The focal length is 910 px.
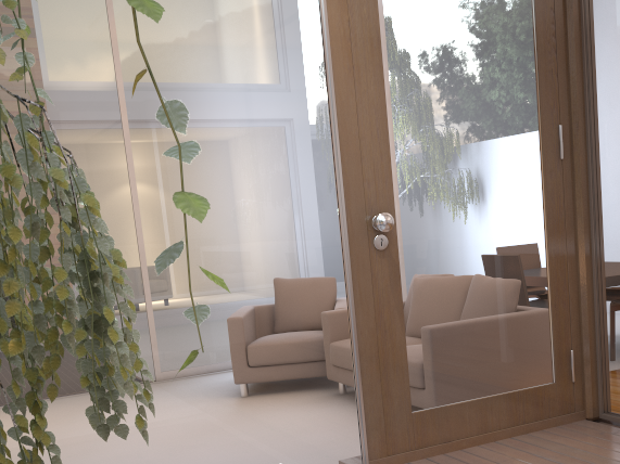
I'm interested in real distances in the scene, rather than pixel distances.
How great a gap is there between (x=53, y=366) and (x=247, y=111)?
7.09 feet

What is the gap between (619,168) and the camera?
3.75 m

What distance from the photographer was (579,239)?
394cm

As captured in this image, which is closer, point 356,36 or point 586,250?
point 356,36

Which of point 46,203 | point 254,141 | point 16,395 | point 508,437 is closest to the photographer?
point 16,395

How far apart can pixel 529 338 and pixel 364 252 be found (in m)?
0.86

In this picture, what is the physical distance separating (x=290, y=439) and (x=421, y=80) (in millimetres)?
1474

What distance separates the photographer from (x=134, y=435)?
3.32 meters

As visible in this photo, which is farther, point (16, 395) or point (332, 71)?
point (332, 71)

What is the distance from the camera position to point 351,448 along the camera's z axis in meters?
3.58

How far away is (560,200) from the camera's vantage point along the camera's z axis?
3933 mm

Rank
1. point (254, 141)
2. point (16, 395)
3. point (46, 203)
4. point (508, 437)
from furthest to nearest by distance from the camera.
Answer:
point (508, 437) → point (254, 141) → point (46, 203) → point (16, 395)

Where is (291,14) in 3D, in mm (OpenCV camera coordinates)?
(-62, -766, 3539)

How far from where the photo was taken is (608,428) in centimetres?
374

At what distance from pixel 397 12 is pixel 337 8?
251 millimetres

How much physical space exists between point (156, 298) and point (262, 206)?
0.48 metres

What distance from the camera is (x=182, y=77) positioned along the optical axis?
341 cm

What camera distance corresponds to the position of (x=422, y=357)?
3700 millimetres

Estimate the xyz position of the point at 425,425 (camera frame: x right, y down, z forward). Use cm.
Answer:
(46, 78, 369)

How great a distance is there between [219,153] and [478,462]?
1505 millimetres

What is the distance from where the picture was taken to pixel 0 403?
3186 millimetres

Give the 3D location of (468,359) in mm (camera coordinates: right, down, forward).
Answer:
(646, 522, 3773)
